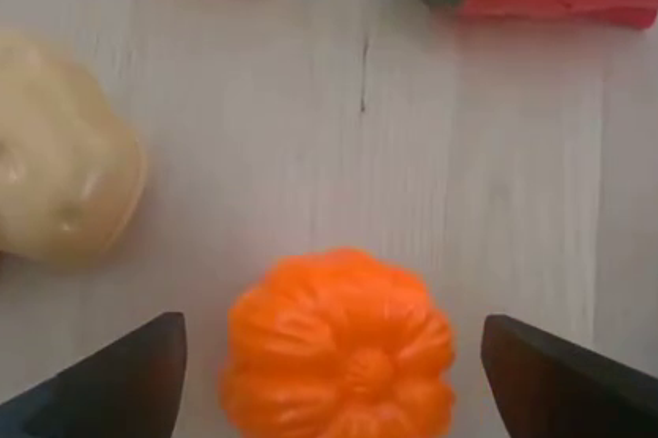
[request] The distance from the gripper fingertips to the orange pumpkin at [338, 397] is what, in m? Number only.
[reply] 0.013
